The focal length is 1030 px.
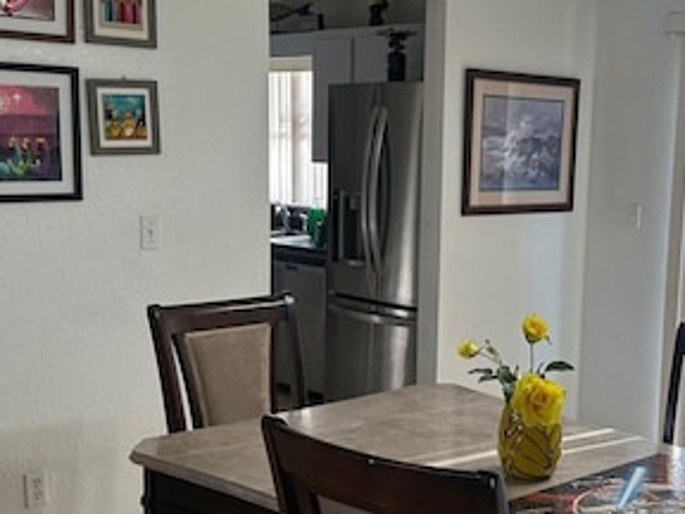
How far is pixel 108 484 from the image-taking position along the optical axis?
3523 millimetres

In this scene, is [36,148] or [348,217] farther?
[348,217]

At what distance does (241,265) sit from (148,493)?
1.50 metres

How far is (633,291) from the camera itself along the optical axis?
4.69 m

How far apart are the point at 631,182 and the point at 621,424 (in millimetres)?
1157

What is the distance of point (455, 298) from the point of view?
447 centimetres

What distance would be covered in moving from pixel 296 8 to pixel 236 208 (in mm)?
2768

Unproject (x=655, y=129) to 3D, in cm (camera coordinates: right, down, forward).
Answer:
(141, -57, 456)

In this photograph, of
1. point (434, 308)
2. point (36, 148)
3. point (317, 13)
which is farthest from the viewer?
point (317, 13)

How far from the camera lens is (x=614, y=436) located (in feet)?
8.05

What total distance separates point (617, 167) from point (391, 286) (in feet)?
3.93

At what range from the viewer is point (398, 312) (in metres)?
4.64

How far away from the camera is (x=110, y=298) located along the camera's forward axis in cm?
346

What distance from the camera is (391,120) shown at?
15.2 ft

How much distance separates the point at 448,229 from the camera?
4398 millimetres

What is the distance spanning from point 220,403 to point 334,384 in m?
2.36

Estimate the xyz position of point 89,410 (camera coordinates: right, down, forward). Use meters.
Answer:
(-0.82, 0.51, 3.45)

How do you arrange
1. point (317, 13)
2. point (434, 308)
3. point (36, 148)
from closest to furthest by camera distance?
point (36, 148) < point (434, 308) < point (317, 13)

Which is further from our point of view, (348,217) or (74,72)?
(348,217)

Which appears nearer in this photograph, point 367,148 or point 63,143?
point 63,143

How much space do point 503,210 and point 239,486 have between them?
8.98ft

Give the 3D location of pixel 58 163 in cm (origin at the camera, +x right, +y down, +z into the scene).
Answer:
(-87, -29, 330)

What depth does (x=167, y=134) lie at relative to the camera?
3.53 metres
